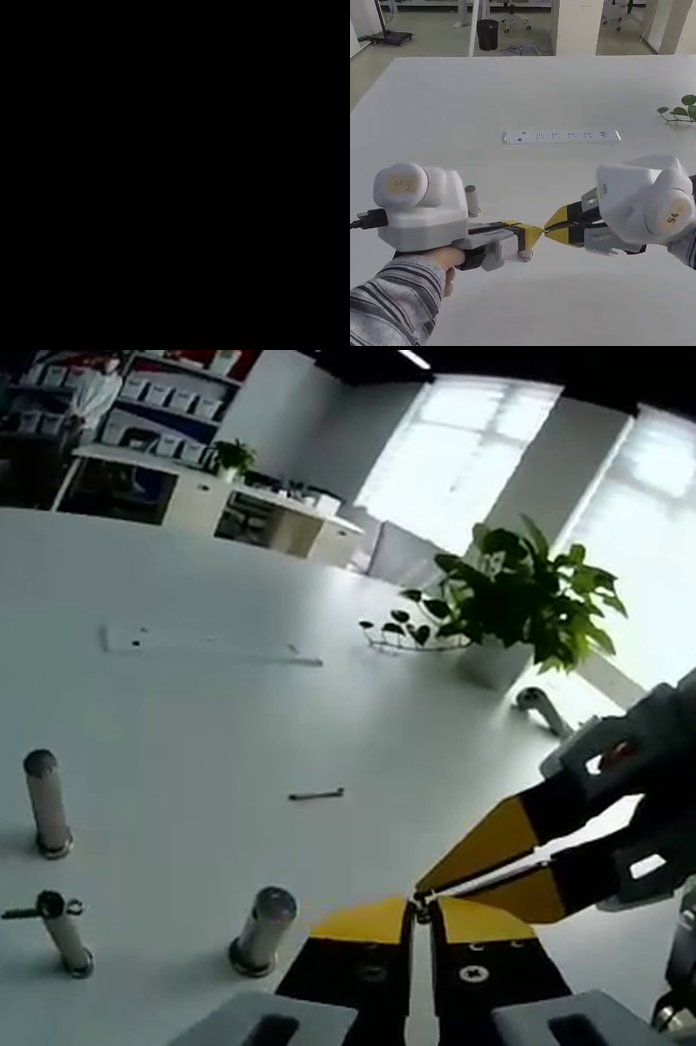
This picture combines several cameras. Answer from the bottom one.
the loose cotter pin at (320, 796) camera depth:
330 millimeters
point (356, 536) depth value:
3208 millimeters
the potted plant at (520, 599) depth value:
703 millimeters
range the power strip at (211, 647) to point (563, 601):
623 millimeters
